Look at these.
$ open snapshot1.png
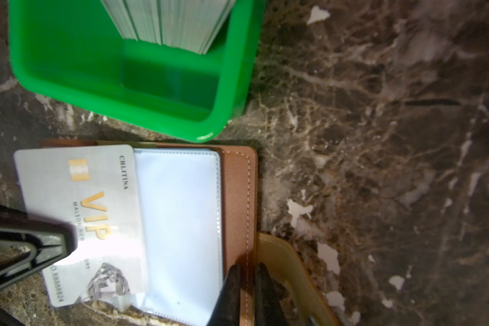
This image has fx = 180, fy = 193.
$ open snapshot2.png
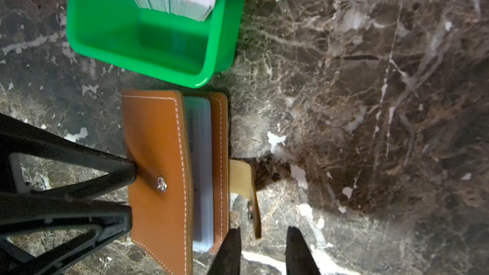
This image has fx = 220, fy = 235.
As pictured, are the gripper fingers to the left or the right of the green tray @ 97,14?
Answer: right
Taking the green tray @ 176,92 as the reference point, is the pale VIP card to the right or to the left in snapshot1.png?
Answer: left
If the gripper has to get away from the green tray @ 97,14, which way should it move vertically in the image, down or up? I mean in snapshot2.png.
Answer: down
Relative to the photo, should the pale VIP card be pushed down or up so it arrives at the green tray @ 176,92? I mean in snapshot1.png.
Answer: up
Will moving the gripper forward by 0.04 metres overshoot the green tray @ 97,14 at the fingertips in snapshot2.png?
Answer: Nope
